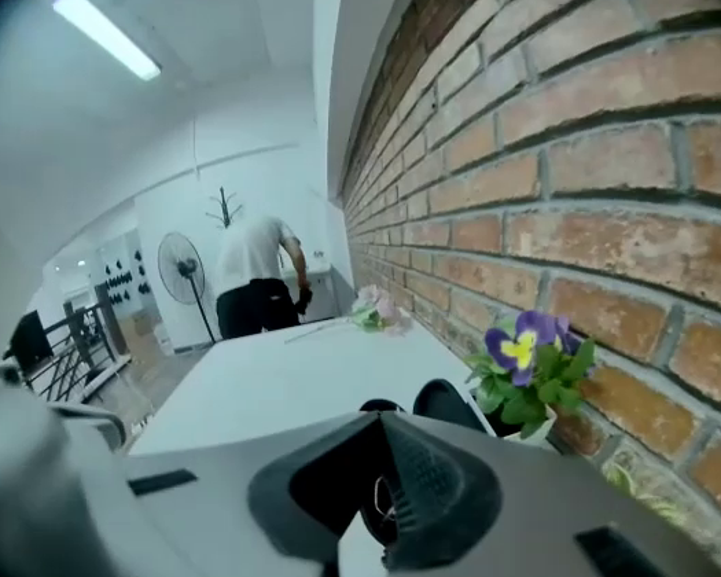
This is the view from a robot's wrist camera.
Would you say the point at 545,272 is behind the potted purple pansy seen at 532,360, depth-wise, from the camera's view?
Yes.
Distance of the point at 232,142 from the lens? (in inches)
~77.3in.
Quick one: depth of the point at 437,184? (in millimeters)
~335mm.
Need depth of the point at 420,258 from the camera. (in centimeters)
~45.7cm.
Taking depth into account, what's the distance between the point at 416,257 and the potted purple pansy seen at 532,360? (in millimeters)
~394mm.
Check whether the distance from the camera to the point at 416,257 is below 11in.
No.
